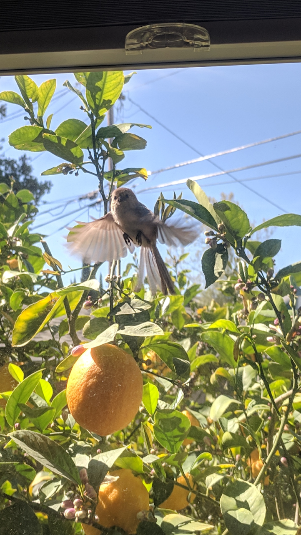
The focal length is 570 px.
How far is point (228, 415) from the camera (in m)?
0.552
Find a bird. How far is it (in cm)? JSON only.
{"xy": [130, 236], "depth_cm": 56.9}
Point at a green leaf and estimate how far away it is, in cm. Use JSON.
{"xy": [47, 453], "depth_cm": 49.3}
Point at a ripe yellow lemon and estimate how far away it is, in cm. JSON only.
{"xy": [104, 389], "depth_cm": 49.8}
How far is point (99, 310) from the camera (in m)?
0.552
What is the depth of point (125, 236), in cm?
57.0
